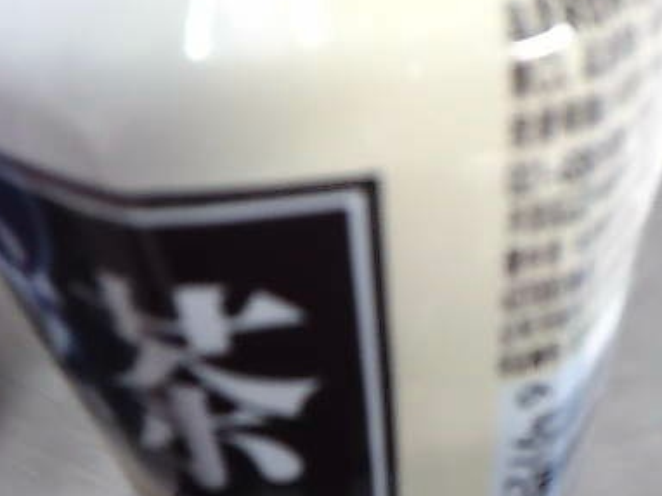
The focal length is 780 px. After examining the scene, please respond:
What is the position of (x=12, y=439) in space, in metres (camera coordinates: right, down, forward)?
(-0.120, 0.072, 0.296)

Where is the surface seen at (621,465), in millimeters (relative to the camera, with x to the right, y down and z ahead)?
(161, 121, 422)

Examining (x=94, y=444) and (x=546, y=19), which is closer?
(x=546, y=19)

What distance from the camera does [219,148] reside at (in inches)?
1.84

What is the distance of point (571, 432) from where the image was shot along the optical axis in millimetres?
68

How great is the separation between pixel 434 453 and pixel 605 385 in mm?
424

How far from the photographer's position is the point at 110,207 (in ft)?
0.160

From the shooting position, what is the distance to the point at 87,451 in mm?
305

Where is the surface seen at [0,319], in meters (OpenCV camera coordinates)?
(-0.133, 0.029, 0.321)

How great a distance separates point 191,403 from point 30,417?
0.274 m

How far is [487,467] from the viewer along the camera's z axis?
0.062 metres

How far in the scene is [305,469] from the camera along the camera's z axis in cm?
5.9

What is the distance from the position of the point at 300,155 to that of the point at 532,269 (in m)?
0.019

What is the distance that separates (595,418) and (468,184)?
42.0 cm

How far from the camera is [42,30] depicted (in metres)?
0.047

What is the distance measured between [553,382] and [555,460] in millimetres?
11

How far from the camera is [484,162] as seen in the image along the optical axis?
0.049m

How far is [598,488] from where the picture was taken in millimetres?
407

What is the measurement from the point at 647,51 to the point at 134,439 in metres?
0.047

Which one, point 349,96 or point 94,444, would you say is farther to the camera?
point 94,444
